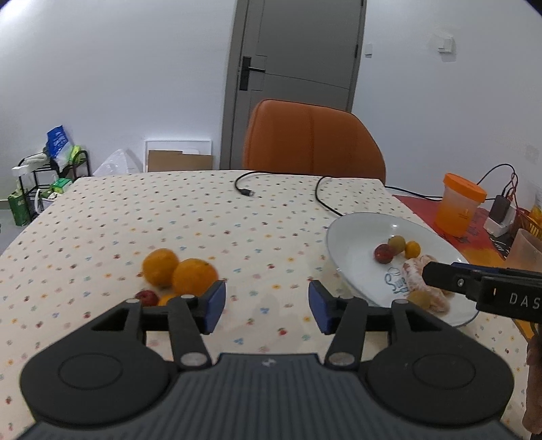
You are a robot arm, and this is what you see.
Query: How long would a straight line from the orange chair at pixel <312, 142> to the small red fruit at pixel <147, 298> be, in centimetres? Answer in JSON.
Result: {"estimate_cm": 65.0}
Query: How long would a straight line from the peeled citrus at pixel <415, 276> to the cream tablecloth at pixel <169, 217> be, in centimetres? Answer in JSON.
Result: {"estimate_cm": 32.6}
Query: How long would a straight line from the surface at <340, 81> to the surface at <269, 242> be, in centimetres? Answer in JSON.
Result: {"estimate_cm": 167.1}
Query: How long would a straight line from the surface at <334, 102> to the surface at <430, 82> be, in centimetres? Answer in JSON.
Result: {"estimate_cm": 80.9}
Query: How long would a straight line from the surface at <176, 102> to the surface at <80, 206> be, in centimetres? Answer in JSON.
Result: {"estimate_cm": 138.1}
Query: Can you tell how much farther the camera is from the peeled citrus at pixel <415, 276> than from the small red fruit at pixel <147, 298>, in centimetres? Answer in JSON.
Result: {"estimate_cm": 6.0}
